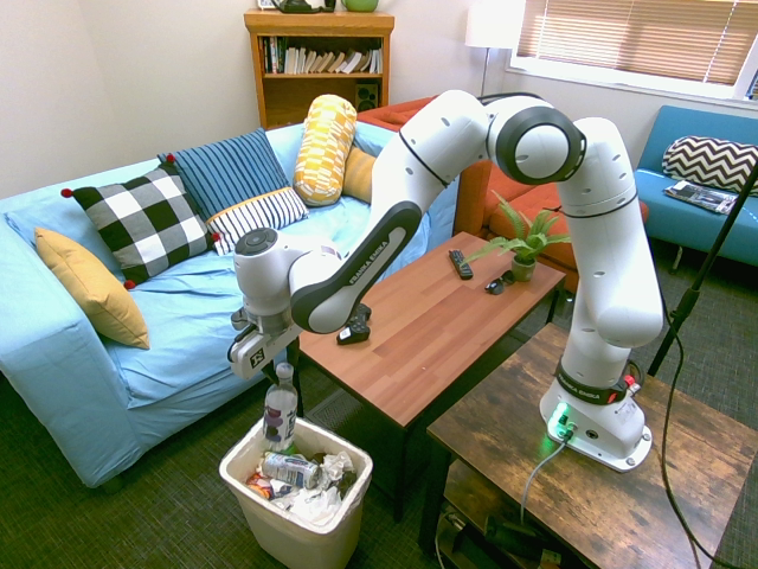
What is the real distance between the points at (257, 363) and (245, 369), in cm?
2.8
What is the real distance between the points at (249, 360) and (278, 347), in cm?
7.4
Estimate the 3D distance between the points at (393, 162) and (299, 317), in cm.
27.0
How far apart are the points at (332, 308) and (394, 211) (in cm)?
17.3
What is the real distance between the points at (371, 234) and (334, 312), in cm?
13.2
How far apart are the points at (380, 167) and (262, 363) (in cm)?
41.8
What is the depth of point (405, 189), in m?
0.678
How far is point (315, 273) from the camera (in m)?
0.733
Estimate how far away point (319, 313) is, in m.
0.708
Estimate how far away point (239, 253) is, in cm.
73.6
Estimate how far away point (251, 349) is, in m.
0.819
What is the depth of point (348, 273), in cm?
69.3
